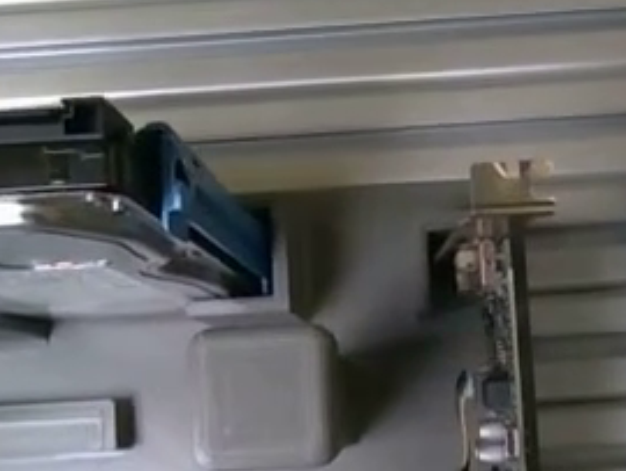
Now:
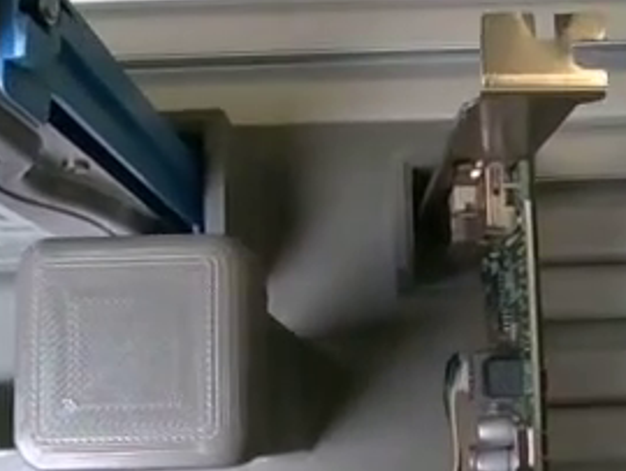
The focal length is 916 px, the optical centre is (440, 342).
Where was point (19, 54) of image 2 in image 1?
[177, 206]
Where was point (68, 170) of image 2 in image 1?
[186, 257]
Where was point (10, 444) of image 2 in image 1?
[127, 446]
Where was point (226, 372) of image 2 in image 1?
[319, 409]
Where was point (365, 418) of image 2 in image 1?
[396, 418]
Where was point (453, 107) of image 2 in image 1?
[459, 171]
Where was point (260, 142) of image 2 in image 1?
[308, 204]
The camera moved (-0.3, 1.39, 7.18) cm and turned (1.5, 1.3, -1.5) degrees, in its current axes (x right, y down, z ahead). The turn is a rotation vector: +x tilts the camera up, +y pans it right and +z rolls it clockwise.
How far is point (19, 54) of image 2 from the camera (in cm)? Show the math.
In image 1: (177, 206)
Lens distortion: small
Corrected for the turn = (177, 206) rotated by (-1.5, -1.3, 1.5) degrees = (159, 222)
Parallax in y = 222 - 54 = 168 px
Pixels from centre = 222 - 342 = -120 px
Depth = (focal length × move down - pixels from centre × move ahead) / parallax = (916 × 1.39 - (-120) × 7.18) / 168 = (1273.24 - (-861.6)) / 168 = 2134.84 / 168 = 12.7 cm
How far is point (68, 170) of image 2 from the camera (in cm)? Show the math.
In image 1: (186, 257)
Lens distortion: small
Corrected for the turn = (186, 257) rotated by (-1.5, -1.3, 1.5) degrees = (166, 274)
Parallax in y = 274 - 170 = 104 px
Pixels from centre = 274 - 342 = -68 px
Depth = (focal length × move down - pixels from centre × move ahead) / parallax = (916 × 1.39 - (-68) × 7.18) / 104 = (1273.24 - (-488.24)) / 104 = 1761.48 / 104 = 16.9 cm
